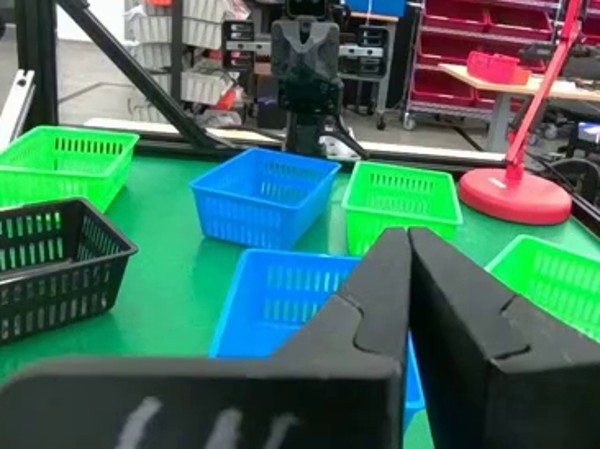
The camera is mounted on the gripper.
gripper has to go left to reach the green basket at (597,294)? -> no
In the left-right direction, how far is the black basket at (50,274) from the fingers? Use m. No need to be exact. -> left by 0.20 m
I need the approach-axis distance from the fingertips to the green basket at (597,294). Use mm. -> approx. 266 mm
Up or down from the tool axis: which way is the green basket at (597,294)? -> down
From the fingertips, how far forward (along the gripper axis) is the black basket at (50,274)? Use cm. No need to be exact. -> approx. 19 cm
